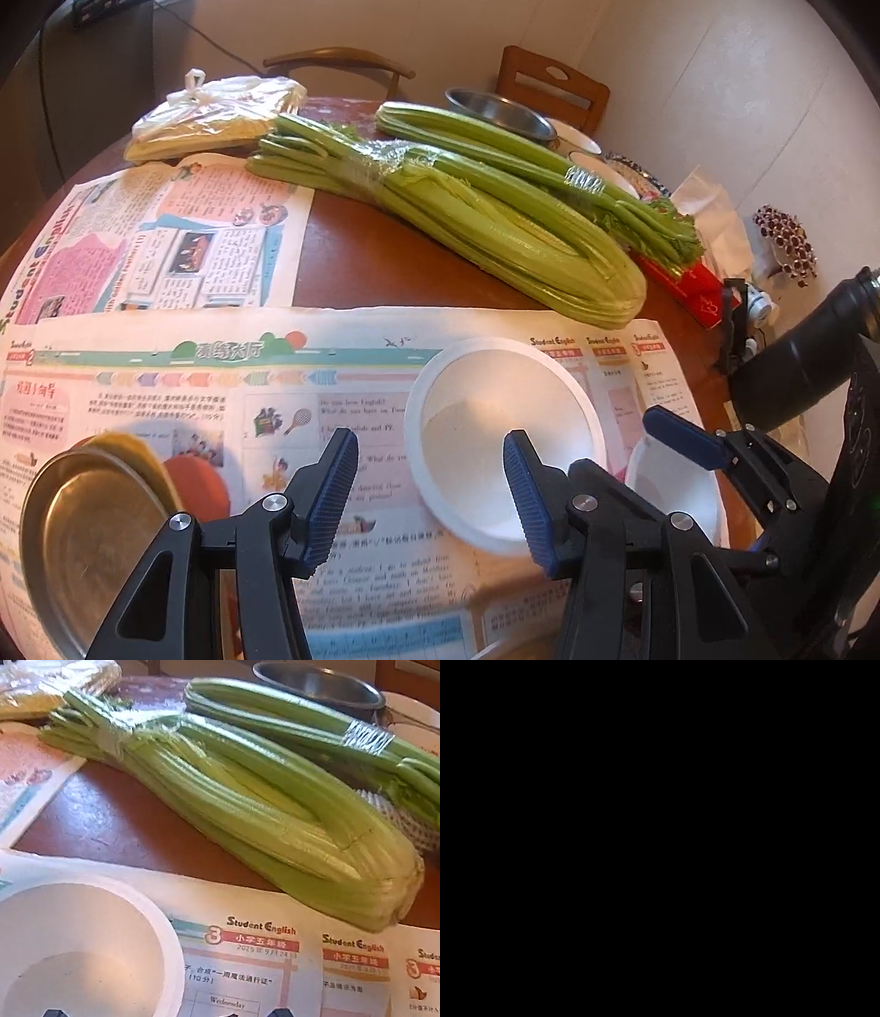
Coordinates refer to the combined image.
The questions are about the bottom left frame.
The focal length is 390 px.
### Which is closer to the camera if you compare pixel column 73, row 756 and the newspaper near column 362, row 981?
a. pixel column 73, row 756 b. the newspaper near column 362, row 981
b. the newspaper near column 362, row 981

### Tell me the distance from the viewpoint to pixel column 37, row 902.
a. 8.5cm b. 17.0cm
b. 17.0cm

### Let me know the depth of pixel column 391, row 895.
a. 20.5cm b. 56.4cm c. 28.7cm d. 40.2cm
a. 20.5cm

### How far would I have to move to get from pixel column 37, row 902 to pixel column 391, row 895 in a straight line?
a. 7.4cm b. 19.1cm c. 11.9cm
b. 19.1cm

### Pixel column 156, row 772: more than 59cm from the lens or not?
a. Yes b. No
b. No

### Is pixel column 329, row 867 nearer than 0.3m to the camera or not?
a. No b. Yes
b. Yes

